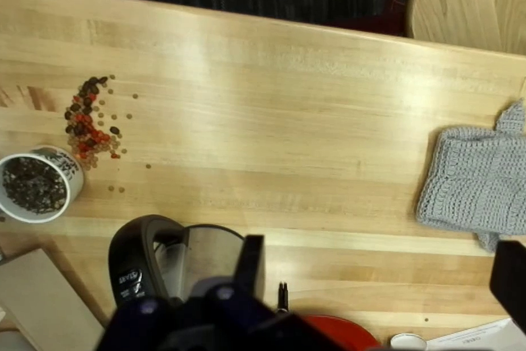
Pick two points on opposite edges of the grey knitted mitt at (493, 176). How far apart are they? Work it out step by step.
Real size ≈ 18.6 cm
Opposite edges: (471, 231), (523, 103)
Size in the image = sqrt((523 - 471)^2 + (231 - 103)^2) = 138 px
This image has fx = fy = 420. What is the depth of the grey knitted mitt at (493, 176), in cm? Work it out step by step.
Depth = focal length * real size / size in the image = 420 * 18.6 / 138 = 56.6 cm
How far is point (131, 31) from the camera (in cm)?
46.3
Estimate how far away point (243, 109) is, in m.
0.513
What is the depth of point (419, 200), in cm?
58.1
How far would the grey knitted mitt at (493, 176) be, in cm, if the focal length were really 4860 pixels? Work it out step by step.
Depth = focal length * real size / size in the image = 4860 * 18.6 / 138 = 655.0 cm
